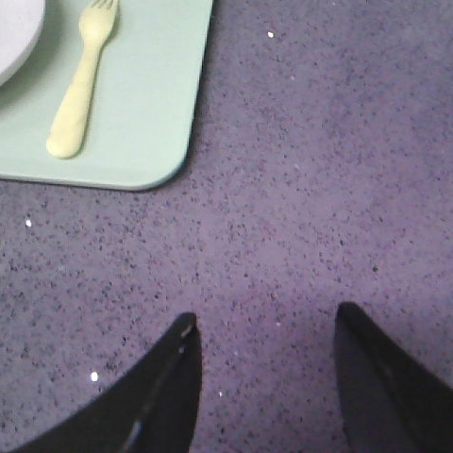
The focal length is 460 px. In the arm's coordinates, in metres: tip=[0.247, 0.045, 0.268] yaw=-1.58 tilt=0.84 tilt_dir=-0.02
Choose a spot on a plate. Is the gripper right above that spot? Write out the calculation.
Plate: at (3, 28)
Going straight down, the gripper lands at: (270, 406)
Offset right in the image ≈ -0.203 m
Offset up in the image ≈ 0.272 m
Image right, in the arm's axes = (cos(yaw), sin(yaw)) = (cos(-1.58), sin(-1.58)) = (-0.009, -1.000)
Image up, in the arm's axes = (-sin(yaw), cos(yaw)) = (1.000, -0.009)
Move = offset right × image right + offset up × image up = -0.203 × (-0.009, -1.000) + 0.272 × (1.000, -0.009) = (0.274, 0.201) m
Target = tip + move = (0.247, 0.045) + (0.274, 0.201) = (0.521, 0.246) m
Distance to move = √(0.274² + 0.201²) = 0.340 m
Lined up (within 0.02 m)? 0.340 ≥ 0.02, so no
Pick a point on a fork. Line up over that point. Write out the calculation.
Fork: at (68, 131)
Going straight down, the gripper lands at: (270, 406)
Offset right in the image ≈ -0.136 m
Offset up in the image ≈ 0.176 m
Image right, in the arm's axes = (cos(yaw), sin(yaw)) = (cos(-1.58), sin(-1.58)) = (-0.009, -1.000)
Image up, in the arm's axes = (-sin(yaw), cos(yaw)) = (1.000, -0.009)
Move = offset right × image right + offset up × image up = -0.136 × (-0.009, -1.000) + 0.176 × (1.000, -0.009) = (0.177, 0.134) m
Target = tip + move = (0.247, 0.045) + (0.177, 0.134) = (0.424, 0.179) m
Distance to move = √(0.177² + 0.134²) = 0.222 m
Lined up before the move (within 0.02 m)? 0.222 ≥ 0.02, so no
